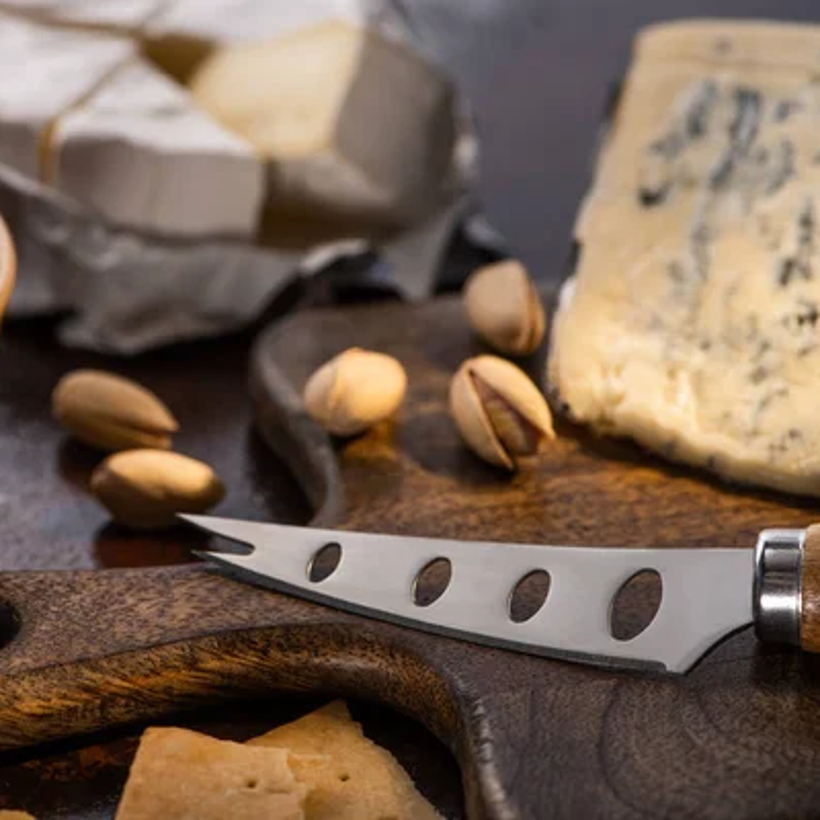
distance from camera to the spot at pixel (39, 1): 0.524 meters
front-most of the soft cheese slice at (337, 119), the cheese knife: the cheese knife
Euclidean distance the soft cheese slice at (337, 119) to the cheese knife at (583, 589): 0.144 meters
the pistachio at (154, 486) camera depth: 0.408 meters
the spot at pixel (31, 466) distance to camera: 0.433 meters
